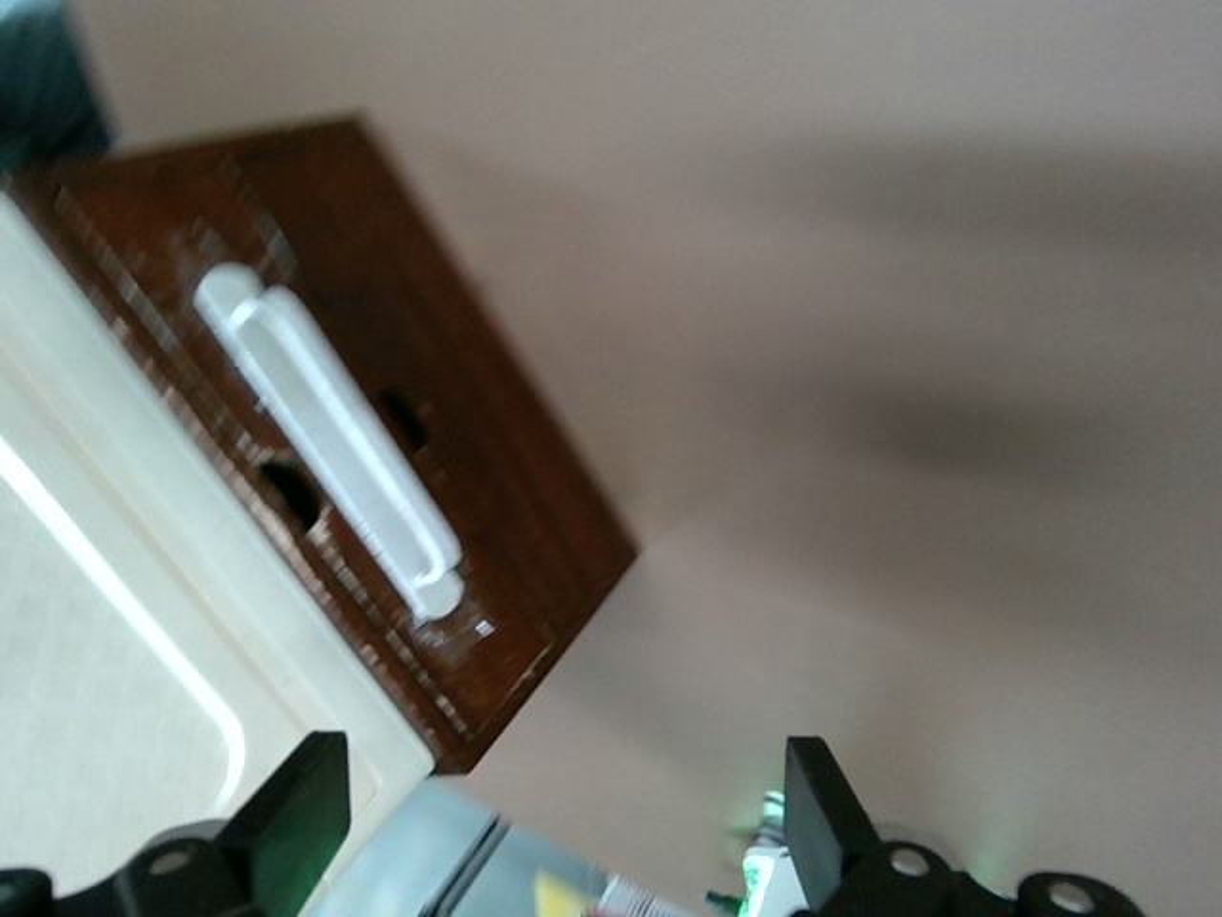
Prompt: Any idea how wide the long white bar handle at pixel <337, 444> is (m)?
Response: Approximately 0.042 metres.

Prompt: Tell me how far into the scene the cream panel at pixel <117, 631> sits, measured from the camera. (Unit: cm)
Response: 30.9 centimetres or so.

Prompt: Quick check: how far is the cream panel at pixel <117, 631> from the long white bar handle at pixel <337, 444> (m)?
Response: I get 0.125 metres.

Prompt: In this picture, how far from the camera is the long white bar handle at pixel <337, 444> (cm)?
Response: It's about 37.7 centimetres away.

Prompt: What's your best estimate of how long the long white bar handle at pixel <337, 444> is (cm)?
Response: Roughly 21.3 centimetres at its longest.

